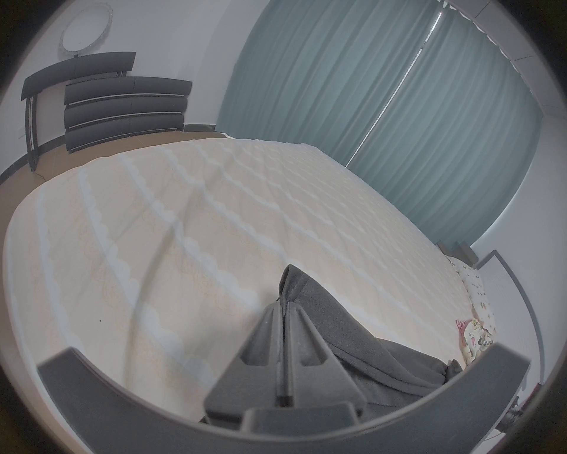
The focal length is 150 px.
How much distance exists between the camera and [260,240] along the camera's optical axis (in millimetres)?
204

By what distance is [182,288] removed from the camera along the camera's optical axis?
12.0 centimetres

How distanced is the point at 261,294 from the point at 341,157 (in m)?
1.442

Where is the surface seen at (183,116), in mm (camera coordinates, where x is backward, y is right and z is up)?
(-1265, -1087, 1217)

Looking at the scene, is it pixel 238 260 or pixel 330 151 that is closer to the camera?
pixel 238 260

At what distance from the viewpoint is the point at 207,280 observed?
0.137 m

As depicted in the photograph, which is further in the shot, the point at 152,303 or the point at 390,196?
the point at 390,196

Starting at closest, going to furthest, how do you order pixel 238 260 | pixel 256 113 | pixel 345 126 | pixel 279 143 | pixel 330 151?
pixel 238 260 → pixel 279 143 → pixel 345 126 → pixel 330 151 → pixel 256 113

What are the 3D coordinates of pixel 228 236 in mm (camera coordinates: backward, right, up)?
(-186, -68, -12)

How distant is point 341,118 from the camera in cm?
112.4

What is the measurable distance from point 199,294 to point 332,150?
1493 millimetres

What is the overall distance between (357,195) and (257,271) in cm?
58.4

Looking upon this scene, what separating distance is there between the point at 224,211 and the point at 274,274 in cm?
11.5

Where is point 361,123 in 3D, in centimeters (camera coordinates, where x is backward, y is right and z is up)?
(-106.9, 67.2, 88.1)

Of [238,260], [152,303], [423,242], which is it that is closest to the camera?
[152,303]

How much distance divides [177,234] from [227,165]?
0.683 ft

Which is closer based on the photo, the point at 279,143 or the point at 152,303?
the point at 152,303

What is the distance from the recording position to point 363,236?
0.354 m

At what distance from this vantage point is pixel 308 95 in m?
1.142

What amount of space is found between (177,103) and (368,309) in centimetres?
208.5

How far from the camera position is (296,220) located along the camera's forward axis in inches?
10.81

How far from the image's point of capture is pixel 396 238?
1.580 feet

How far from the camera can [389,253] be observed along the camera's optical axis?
36.1 cm
